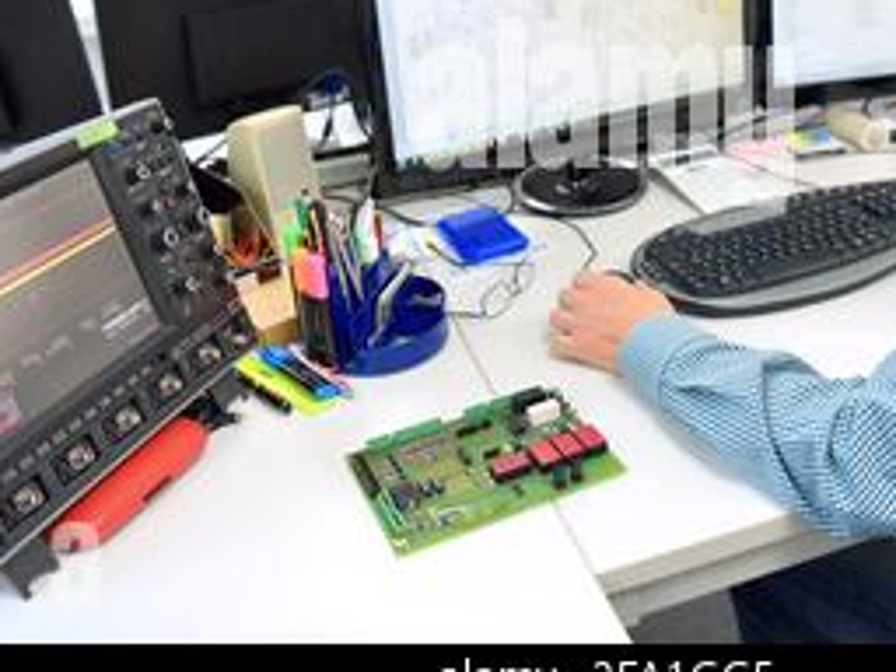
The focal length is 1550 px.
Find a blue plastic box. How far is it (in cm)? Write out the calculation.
Location: (481, 236)
Edges: (435, 225), (530, 243)
Span in the image = √((530 − 435)² + (243 − 225)²) = 97 px
Physical span ≈ 11.8 cm
Distance = focal length × physical span / span in the image = 1550 × 11.8 / 97 = 188.6 cm
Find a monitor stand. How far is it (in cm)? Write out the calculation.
Location: (579, 190)
Edges: (516, 190), (642, 187)
Span in the image = √((642 − 516)² + (190 − 187)²) = 126 px
Physical span ≈ 16.7 cm
Distance = focal length × physical span / span in the image = 1550 × 16.7 / 126 = 205.4 cm
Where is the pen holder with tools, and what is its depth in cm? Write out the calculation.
Location: (386, 320)
Edges: (337, 327), (446, 309)
Span in the image = √((446 − 337)² + (327 − 309)²) = 110 px
Physical span ≈ 11.5 cm
Distance = focal length × physical span / span in the image = 1550 × 11.5 / 110 = 162.0 cm
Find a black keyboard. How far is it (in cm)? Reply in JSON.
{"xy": [810, 243], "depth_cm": 178.6}
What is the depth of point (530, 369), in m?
1.609
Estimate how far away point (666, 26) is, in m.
2.014
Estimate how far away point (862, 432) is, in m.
1.359
